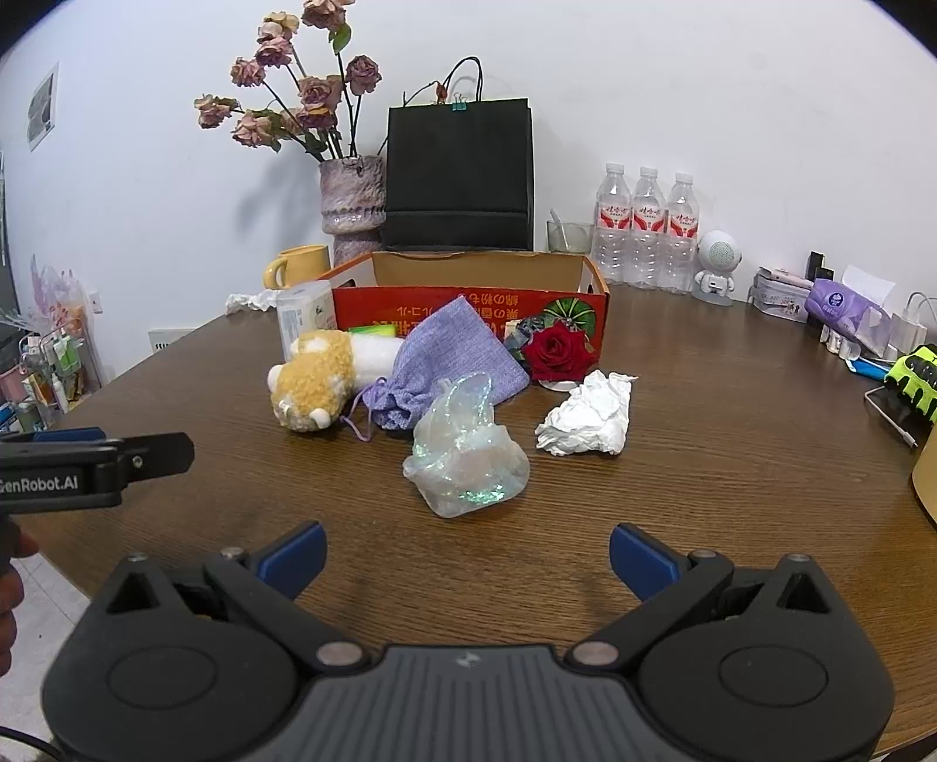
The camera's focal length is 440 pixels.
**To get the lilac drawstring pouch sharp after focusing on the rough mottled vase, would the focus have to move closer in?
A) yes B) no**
A)

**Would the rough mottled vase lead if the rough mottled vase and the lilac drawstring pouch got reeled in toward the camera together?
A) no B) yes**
A)

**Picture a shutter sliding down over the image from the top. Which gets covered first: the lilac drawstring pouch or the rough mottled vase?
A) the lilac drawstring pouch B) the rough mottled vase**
B)

